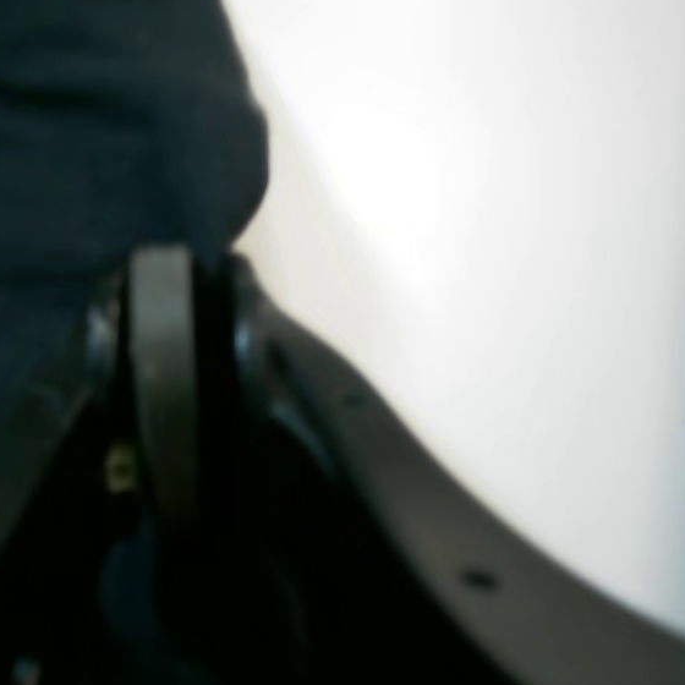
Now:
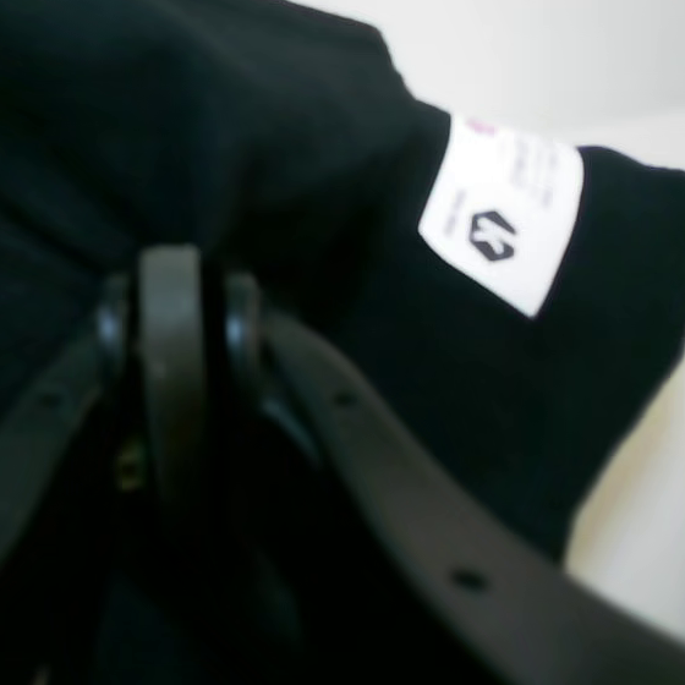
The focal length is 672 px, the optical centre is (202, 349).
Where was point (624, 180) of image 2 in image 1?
out of view
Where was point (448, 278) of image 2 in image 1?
out of view
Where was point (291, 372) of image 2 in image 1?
on the gripper
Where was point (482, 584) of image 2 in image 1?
on the gripper
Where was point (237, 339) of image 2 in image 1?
on the gripper
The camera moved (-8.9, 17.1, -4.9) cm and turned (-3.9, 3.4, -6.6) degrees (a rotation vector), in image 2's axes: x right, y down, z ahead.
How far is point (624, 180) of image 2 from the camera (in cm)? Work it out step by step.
Same point in image 1: out of view, so can't triangulate
Depth by eye ≈ 15.2 cm
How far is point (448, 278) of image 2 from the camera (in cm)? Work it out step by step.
Same point in image 1: out of view, so can't triangulate
Depth by eye ≈ 14.3 cm
